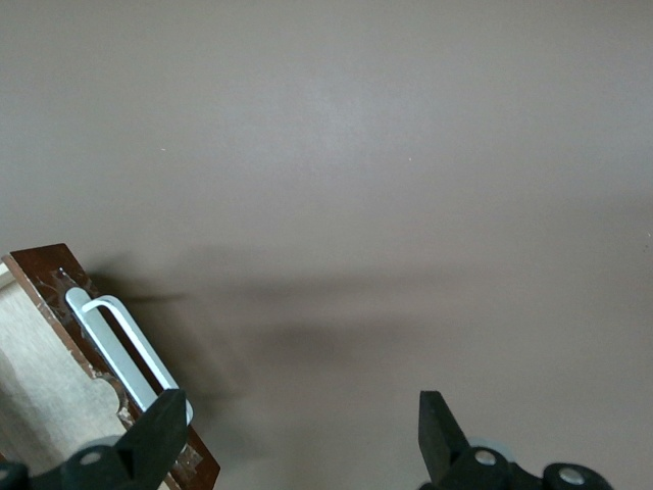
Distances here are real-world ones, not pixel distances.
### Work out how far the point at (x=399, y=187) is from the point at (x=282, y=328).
around 26.2 centimetres

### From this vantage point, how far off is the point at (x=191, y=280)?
around 56.6 centimetres

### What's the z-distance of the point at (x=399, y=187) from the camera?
around 54.0 centimetres

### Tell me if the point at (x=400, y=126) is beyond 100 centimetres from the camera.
no

